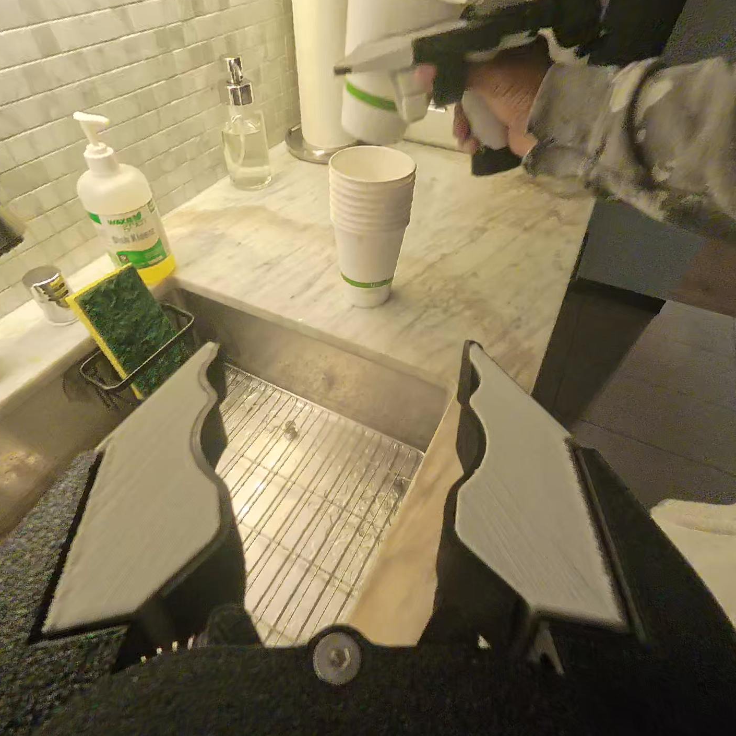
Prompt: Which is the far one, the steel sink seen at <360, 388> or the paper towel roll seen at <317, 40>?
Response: The paper towel roll

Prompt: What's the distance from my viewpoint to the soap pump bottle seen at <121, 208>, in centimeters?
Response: 49.4 cm

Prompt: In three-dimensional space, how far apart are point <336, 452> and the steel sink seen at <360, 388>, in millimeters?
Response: 106 mm

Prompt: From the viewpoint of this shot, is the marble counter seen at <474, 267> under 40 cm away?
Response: No

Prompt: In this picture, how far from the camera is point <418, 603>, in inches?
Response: 12.5 in

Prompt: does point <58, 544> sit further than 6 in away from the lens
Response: No

